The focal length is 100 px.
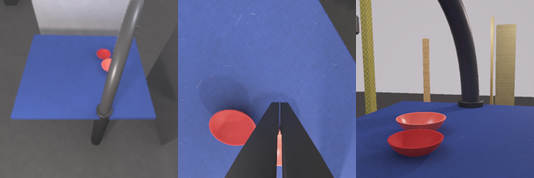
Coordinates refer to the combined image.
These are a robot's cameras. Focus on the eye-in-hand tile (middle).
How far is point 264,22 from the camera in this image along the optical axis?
0.497ft

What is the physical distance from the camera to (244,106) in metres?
0.213

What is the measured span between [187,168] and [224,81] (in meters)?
0.311

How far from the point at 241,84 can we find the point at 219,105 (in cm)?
7.2

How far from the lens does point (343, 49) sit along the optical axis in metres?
0.152

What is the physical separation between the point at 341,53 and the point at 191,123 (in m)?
0.341

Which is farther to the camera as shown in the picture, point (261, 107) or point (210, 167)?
point (210, 167)

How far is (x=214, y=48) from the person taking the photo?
17.4cm

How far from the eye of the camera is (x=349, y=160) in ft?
0.832

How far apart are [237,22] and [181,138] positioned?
29.7 cm

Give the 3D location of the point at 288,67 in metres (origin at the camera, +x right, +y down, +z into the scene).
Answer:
(0.040, -0.038, 0.173)

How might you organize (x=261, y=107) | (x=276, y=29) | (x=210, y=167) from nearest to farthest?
(x=276, y=29) → (x=261, y=107) → (x=210, y=167)

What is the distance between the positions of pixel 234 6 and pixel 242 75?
103mm

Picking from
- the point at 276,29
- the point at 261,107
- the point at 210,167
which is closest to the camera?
the point at 276,29

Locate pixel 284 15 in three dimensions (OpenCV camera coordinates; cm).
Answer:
(2.7, -11.1, 14.4)

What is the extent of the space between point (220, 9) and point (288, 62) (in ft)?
0.420

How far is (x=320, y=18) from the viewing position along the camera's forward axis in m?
0.140

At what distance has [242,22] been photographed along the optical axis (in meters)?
0.155

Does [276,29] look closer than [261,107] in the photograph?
Yes

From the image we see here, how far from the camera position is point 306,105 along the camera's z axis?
0.200m

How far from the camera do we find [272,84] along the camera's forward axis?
0.620 feet

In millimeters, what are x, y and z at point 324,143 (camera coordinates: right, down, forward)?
(149, 142, 237)
